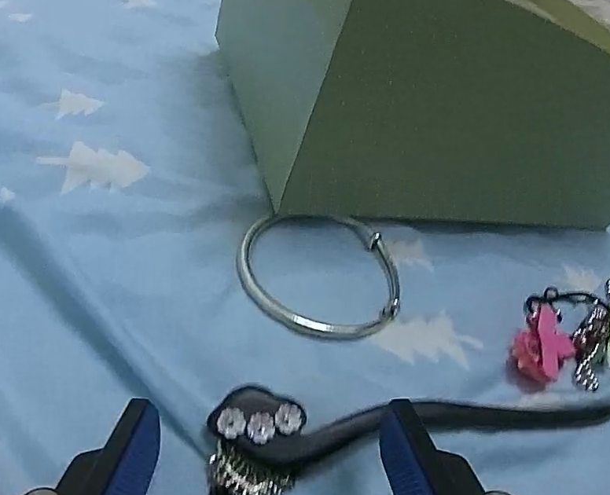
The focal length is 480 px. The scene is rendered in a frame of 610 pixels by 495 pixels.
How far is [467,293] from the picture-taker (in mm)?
197

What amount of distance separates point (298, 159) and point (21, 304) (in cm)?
10.7

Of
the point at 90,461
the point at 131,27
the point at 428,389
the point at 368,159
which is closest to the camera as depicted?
the point at 90,461

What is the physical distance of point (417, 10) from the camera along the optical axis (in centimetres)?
13.7

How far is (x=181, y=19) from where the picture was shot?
1.037 feet

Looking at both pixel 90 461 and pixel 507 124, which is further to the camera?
pixel 507 124

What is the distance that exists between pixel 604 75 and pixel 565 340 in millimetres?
118

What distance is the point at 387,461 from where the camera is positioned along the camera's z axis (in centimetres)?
10.7

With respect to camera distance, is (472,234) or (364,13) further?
(472,234)

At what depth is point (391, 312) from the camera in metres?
0.176

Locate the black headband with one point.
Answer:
[432, 424]

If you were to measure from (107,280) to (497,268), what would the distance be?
0.172m

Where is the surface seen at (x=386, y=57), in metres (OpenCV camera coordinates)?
(0.027, -0.062, 0.148)

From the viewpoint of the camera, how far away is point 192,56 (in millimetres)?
278

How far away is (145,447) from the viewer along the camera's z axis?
0.328ft

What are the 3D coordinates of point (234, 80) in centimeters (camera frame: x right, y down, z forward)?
(-3.7, -9.0, 24.8)

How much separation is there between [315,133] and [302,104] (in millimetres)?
11

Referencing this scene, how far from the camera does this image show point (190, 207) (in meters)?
0.184
